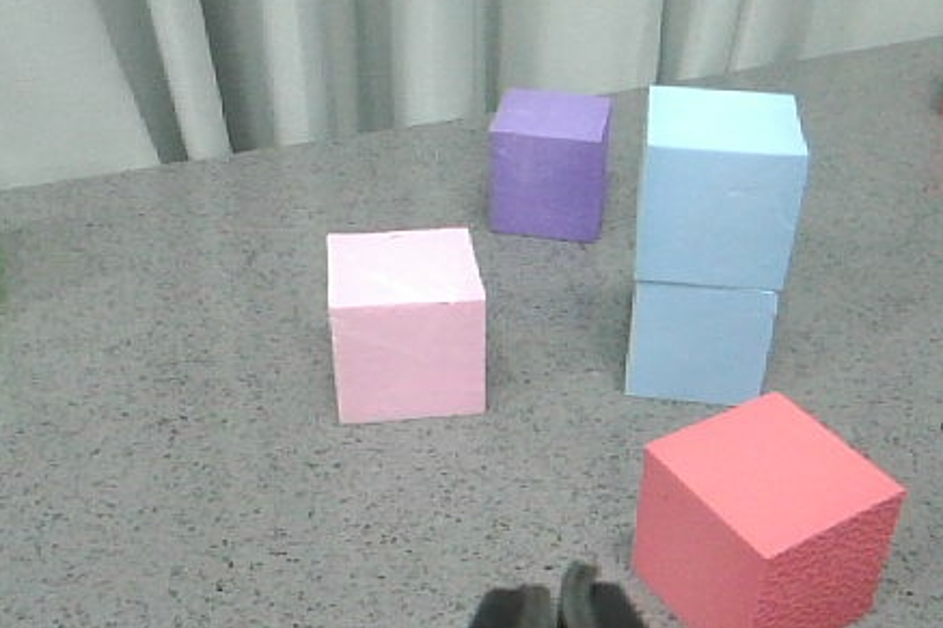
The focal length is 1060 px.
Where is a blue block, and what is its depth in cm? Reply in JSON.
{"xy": [726, 165], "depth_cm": 40.1}
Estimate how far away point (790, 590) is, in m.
0.334
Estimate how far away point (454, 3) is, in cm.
67.5
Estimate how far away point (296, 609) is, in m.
0.371
